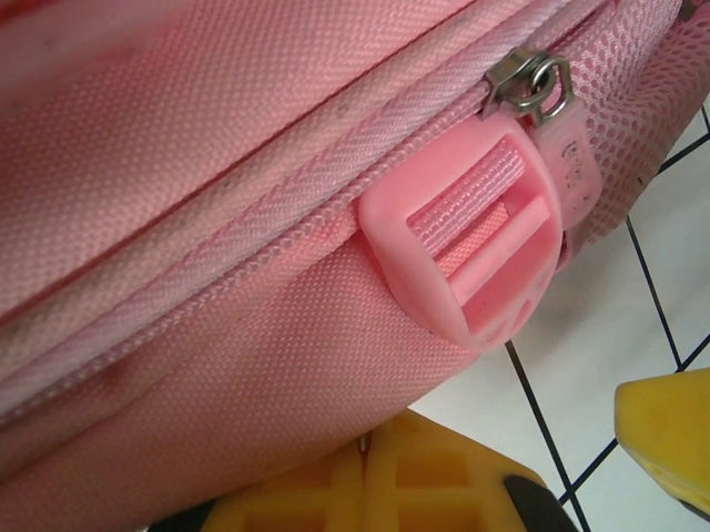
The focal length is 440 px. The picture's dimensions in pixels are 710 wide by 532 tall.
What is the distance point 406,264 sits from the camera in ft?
0.216

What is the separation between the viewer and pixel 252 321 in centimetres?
6.3

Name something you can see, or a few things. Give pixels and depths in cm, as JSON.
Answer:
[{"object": "smooth plastic buckle", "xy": [466, 261], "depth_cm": 7.0}]

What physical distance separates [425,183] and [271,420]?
4.2 centimetres

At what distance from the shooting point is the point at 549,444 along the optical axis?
0.186m

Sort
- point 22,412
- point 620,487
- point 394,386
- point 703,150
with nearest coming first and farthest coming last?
1. point 22,412
2. point 394,386
3. point 620,487
4. point 703,150

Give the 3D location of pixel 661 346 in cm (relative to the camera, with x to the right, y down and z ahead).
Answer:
(15.9, 4.0, 22.4)

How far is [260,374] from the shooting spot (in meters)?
0.063

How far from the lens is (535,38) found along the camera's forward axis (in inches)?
2.77

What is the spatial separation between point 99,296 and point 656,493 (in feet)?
0.876

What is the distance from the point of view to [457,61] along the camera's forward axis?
6.5 cm

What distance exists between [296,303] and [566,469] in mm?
180

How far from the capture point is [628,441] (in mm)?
104

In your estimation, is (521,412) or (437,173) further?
(521,412)

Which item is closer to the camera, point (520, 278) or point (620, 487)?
point (520, 278)

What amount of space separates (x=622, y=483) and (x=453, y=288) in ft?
0.666

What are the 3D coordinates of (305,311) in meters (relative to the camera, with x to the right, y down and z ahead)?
(-0.007, 0.007, 0.066)

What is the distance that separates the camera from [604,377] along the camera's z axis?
7.99 inches
